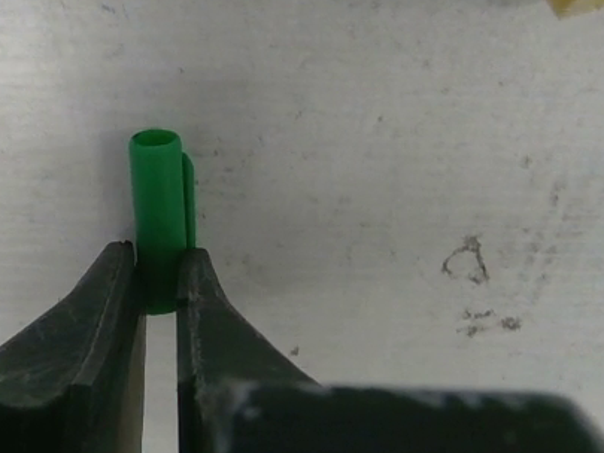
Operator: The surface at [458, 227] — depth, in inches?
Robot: ~6.5 in
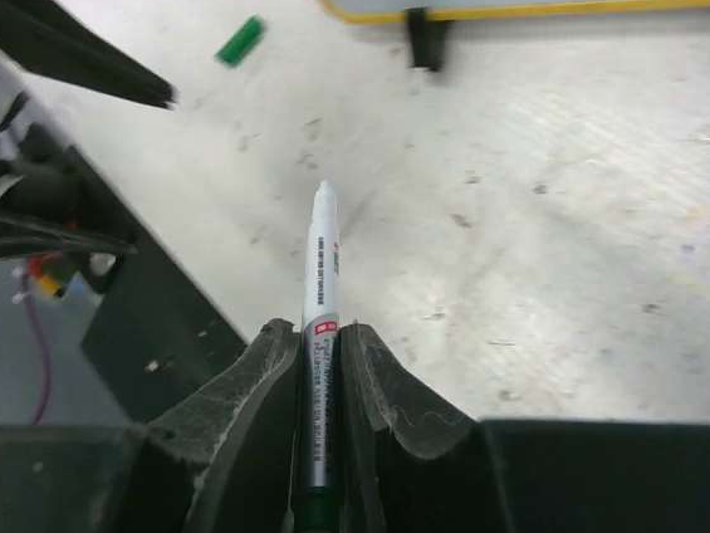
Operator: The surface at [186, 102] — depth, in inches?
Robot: ~16.8 in
